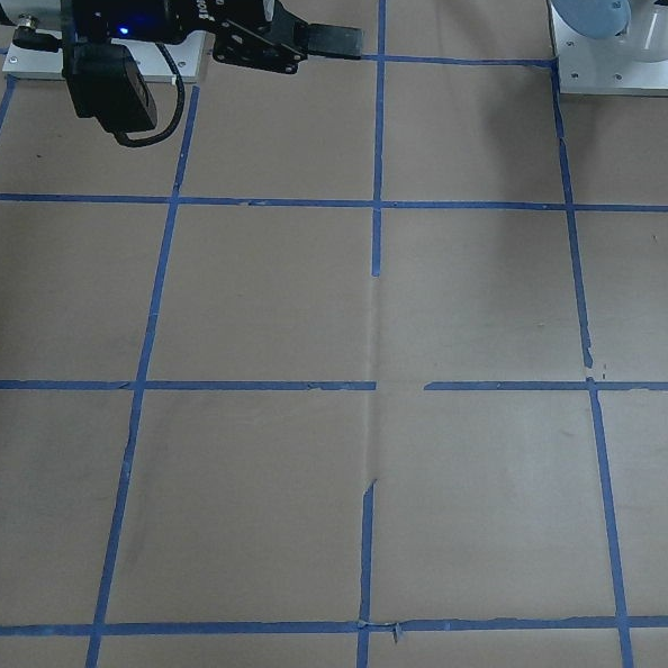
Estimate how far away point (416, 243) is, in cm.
94.6
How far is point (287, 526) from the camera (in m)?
0.774
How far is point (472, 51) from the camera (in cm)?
110.1
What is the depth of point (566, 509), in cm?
79.6
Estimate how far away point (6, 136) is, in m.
0.993
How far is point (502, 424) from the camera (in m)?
0.837
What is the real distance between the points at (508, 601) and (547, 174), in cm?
51.1
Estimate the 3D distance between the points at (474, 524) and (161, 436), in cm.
33.4
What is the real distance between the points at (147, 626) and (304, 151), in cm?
56.3
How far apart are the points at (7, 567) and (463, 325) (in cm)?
51.2
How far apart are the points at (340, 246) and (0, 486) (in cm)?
43.1
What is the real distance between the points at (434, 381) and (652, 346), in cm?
25.3
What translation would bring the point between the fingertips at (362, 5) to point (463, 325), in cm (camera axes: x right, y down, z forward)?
7.9, 23.5, 38.6
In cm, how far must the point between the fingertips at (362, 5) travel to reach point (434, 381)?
46.1
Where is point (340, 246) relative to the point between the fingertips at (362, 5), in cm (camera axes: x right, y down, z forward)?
-6.8, 14.4, 43.4
